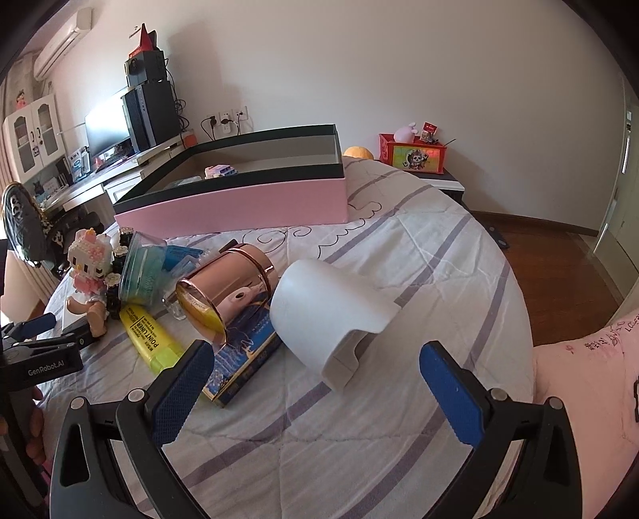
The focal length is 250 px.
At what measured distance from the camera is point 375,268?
18.0cm

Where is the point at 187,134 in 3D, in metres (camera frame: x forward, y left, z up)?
(1.134, 0.746, 0.817)

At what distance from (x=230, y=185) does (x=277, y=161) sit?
0.216 m

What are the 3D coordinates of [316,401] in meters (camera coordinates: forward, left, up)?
(0.113, -0.001, -0.065)

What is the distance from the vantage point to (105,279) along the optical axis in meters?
0.144

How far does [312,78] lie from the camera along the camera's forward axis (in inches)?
39.38

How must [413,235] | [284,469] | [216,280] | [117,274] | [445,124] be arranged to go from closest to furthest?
[284,469], [216,280], [117,274], [413,235], [445,124]

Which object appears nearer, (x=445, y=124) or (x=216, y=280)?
(x=216, y=280)

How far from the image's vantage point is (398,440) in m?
0.092

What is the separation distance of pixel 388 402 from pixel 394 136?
1.322 metres

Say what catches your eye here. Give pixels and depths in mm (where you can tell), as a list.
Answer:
- rose-gold can (224,292): 129 mm
- blue booklet (244,359): 123 mm
- pink pillow (591,375)
- teal-lidded clear container (144,272)

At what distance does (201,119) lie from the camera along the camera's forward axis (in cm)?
114.3

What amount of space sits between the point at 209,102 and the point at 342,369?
5.055 feet

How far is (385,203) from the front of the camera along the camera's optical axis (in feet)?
0.826

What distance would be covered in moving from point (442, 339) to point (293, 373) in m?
0.089

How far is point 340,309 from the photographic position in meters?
0.096

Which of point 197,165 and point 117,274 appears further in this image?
point 197,165

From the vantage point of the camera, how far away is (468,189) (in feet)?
4.434
